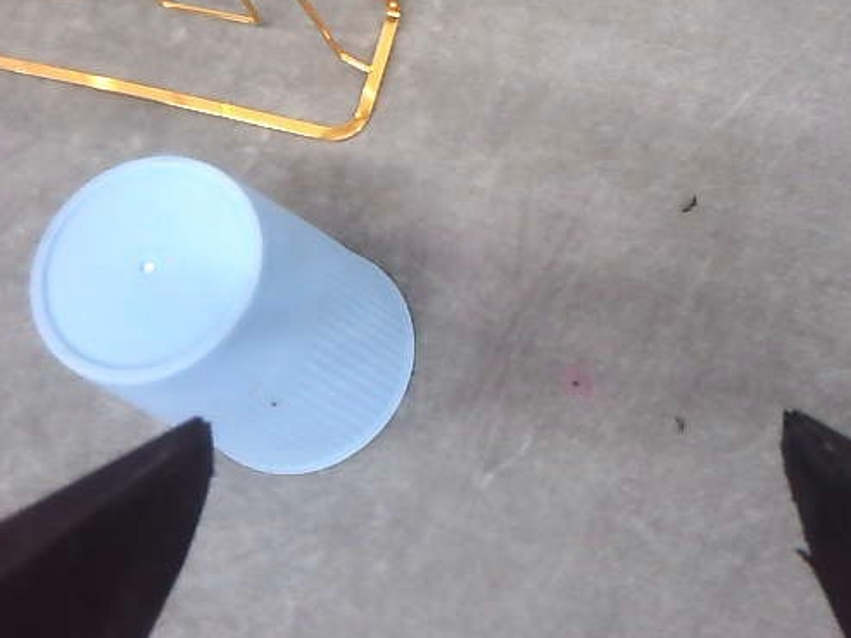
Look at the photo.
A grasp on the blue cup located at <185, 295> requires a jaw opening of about 6 cm.
